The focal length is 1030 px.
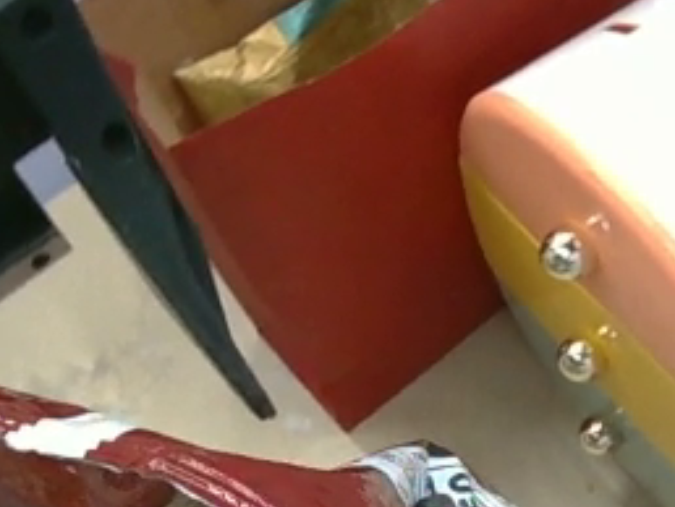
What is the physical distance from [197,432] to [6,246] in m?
0.38

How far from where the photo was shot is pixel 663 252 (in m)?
0.35

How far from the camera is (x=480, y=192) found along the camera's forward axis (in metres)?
0.49

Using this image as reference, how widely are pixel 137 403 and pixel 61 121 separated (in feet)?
1.54

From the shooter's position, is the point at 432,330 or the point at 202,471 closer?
the point at 202,471

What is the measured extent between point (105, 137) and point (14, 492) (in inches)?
5.73

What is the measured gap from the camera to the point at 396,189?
50.7 cm

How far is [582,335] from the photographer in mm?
469

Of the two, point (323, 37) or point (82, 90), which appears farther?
point (323, 37)

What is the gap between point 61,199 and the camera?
857mm

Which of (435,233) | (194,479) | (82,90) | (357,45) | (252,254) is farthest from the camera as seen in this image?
(357,45)

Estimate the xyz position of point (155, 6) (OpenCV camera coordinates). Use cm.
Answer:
(-8.9, -12.0, 53.9)

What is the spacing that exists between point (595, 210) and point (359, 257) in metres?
0.17

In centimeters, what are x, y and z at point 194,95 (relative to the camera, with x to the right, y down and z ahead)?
(-7.4, -8.1, 56.5)

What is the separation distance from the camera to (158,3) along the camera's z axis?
54.0 centimetres

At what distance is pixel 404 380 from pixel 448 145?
0.610ft

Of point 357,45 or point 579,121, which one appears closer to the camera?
point 579,121

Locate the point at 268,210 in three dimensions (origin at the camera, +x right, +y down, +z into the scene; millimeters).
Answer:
(-31, -18, 477)

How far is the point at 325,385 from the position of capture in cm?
59.3

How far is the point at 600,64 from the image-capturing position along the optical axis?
1.347 ft

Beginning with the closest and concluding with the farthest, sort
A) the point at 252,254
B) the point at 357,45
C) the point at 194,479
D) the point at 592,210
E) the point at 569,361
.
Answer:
the point at 194,479 < the point at 592,210 < the point at 569,361 < the point at 252,254 < the point at 357,45

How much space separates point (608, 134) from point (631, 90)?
24 mm

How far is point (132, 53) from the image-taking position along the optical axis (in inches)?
21.16
